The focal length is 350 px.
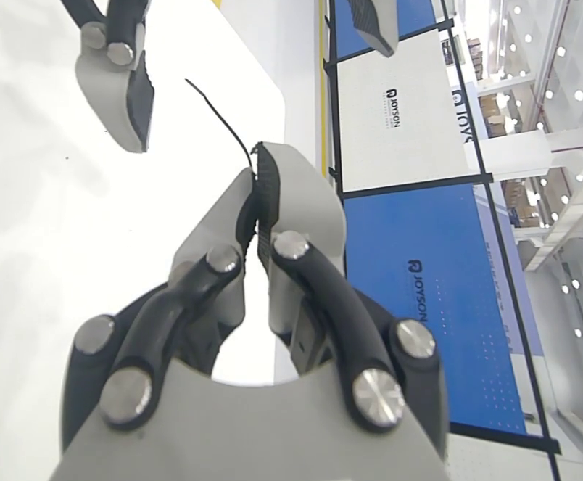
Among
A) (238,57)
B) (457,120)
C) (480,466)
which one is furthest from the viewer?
(457,120)

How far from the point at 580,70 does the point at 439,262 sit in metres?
4.59

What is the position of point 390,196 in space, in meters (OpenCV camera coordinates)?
(0.707, -0.347, 2.379)

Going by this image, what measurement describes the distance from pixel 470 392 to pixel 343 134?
5.875 ft

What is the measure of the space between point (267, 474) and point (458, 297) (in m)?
2.30

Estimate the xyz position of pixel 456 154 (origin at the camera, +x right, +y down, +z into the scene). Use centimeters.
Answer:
(110.6, -60.3, 221.4)

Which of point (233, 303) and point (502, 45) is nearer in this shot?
point (233, 303)

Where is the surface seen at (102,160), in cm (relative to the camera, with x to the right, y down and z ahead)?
(-17.4, -7.5, 28.0)

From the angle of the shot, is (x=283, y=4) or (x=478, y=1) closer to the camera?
(x=283, y=4)

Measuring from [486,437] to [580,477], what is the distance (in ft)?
17.02

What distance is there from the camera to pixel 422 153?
2.31 metres

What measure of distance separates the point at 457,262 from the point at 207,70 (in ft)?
6.85

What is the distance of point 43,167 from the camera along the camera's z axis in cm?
23.4

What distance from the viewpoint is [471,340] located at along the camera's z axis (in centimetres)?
207.1

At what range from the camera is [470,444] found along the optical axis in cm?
188.2

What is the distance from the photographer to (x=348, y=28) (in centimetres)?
260.4

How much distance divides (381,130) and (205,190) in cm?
231.3

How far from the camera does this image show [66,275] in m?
0.26

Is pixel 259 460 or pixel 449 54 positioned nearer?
pixel 259 460

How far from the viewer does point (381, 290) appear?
232.3cm

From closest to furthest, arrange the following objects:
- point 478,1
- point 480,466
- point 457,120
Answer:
1. point 480,466
2. point 457,120
3. point 478,1

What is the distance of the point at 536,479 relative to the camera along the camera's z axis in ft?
5.80

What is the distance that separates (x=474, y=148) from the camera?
2171mm
